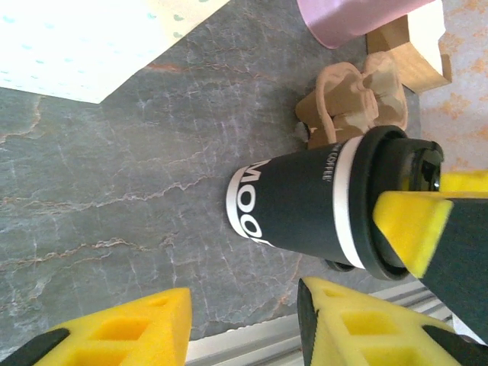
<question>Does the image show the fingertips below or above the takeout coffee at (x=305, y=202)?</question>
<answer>In the image, the fingertips are below the takeout coffee at (x=305, y=202).</answer>
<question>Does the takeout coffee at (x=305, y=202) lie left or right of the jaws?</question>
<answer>For alignment with the takeout coffee at (x=305, y=202), the direction of travel is right.</answer>
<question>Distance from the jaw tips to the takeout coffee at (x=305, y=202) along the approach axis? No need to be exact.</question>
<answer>Measured along the approach axis, the fingertips are short of the takeout coffee at (x=305, y=202) by 8 cm.</answer>
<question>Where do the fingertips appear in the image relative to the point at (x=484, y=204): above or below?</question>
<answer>The fingertips appear below the point at (x=484, y=204) in the image.</answer>
